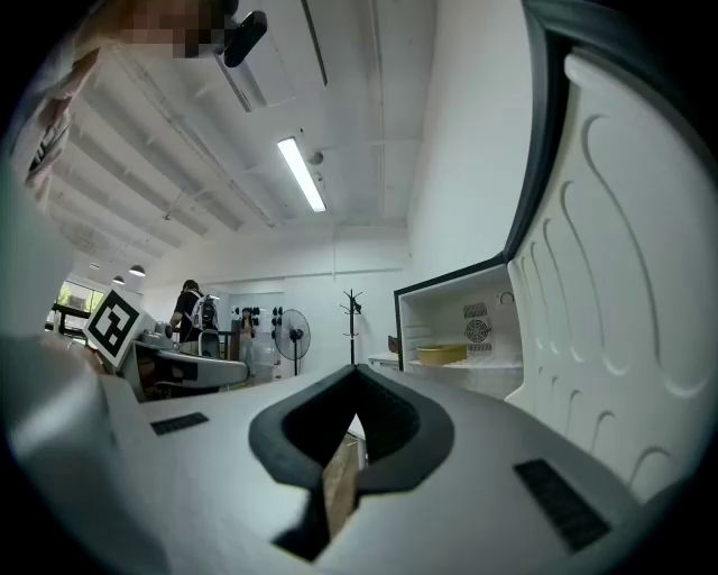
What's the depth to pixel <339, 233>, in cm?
around 334.6 cm
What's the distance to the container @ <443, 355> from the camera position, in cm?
around 44.5 cm
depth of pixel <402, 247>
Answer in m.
around 3.115 m
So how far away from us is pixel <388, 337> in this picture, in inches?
around 98.9 in
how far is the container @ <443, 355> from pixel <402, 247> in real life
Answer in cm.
around 287.2 cm
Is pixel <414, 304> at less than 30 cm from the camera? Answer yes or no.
no
